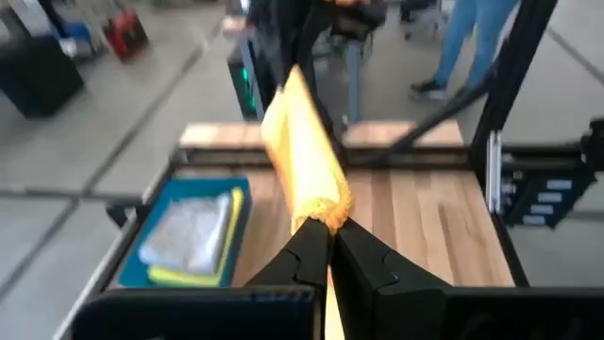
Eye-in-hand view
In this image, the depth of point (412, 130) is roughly 0.65 m.
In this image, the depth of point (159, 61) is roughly 3.31 m.
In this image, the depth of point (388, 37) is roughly 3.22 m.
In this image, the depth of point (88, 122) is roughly 2.60 m.
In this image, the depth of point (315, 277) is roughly 0.06 m.
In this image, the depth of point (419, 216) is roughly 0.61 m.
